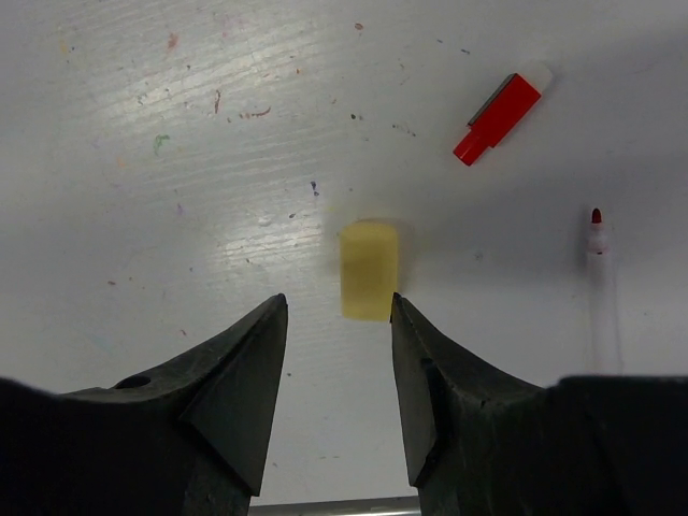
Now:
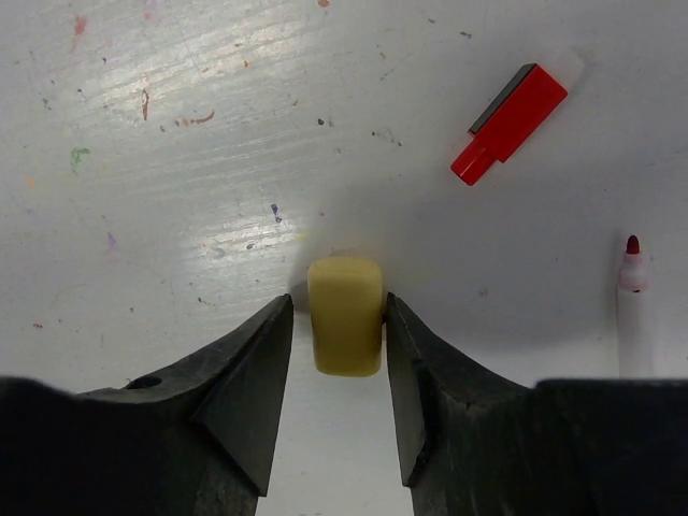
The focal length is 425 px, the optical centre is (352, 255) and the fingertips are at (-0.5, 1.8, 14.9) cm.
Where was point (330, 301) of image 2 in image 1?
[354, 261]
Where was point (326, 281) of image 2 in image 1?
[351, 245]
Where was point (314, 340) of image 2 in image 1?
[341, 292]
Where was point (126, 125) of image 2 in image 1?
[200, 117]
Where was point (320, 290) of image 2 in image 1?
[346, 253]
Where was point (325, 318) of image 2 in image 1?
[350, 275]
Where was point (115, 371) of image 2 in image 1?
[172, 324]
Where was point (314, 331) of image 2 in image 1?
[341, 285]
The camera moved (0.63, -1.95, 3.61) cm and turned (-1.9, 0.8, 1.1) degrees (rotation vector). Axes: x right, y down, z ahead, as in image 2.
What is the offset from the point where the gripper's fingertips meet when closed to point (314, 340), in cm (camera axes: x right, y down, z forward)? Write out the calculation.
Same point in image 1: (341, 292)
Lens distortion: small
Corrected for the turn = (341, 292) rotated by (1.9, -0.8, -1.1) degrees = (336, 278)
Parallax in y = 278 - 340 = -62 px
Pixels from centre = 278 - 255 = 23 px
Depth = (focal length * move down - pixels from centre * move ahead) / parallax = (425 * (-1.95) - 23 * 3.61) / (-62) = (-828.75 - 83.03) / (-62) = -911.78 / (-62) = 14.7 cm
Right of the camera = (x - centre x) * depth / focal length = (314 - 352) * 14.7 / 425 = -1.3 cm
Down from the camera = (y - centre y) * depth / focal length = (340 - 255) * 14.7 / 425 = 2.9 cm
From the fingertips = (right, down, depth) - fingertips = (-1.3, 2.9, 14.7) - (-0.5, 1.8, 14.9) = (-0.8, 1.1, -0.2) cm
Is that point where the fingertips would close? yes
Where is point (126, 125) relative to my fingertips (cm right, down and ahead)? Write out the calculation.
Same point in image 1: (200, 117)
Lens distortion: small
Corrected for the turn = (200, 117) rotated by (1.9, -0.8, -1.1) degrees = (189, 104)
Parallax in x = 189 - 126 = 63 px
Pixels from centre = 189 - 352 = -163 px
Depth = (focal length * move right - pixels from centre * move ahead) / parallax = (425 * 0.63 - (-163) * 3.61) / 63 = (267.75 - (-588.43)) / 63 = 856.18 / 63 = 13.6 cm
Right of the camera = (x - centre x) * depth / focal length = (126 - 352) * 13.6 / 425 = -7.2 cm
Down from the camera = (y - centre y) * depth / focal length = (125 - 255) * 13.6 / 425 = -4.2 cm
From the fingertips = (right, down, depth) - fingertips = (-7.2, -4.2, 13.6) - (-0.5, 1.8, 14.9) = (-6.7, -6.0, -1.3) cm
Is that point where the fingertips would close? no
